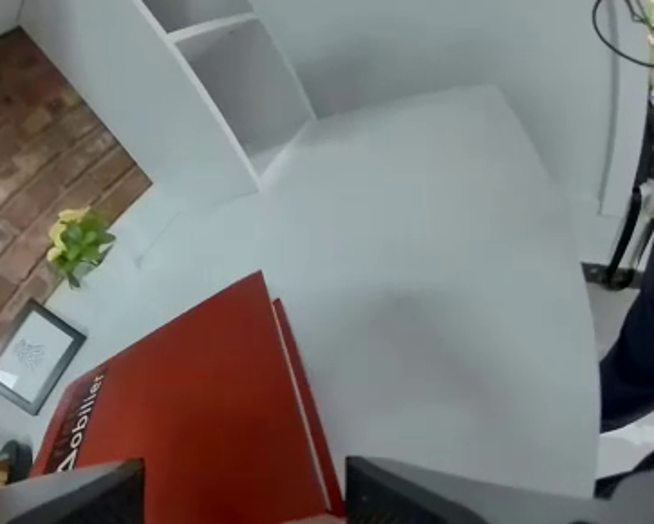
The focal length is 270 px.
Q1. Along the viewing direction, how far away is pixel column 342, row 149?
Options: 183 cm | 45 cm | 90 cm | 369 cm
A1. 45 cm

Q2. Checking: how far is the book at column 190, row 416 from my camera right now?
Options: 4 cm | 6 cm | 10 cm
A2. 10 cm

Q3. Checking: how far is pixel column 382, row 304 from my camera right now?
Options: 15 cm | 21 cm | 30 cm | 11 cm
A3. 21 cm

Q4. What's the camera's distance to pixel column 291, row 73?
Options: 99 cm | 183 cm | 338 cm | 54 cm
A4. 54 cm

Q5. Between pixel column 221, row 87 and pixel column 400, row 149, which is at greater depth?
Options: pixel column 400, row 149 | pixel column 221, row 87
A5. pixel column 221, row 87

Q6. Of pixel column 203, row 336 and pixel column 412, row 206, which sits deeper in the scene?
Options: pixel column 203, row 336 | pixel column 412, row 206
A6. pixel column 412, row 206

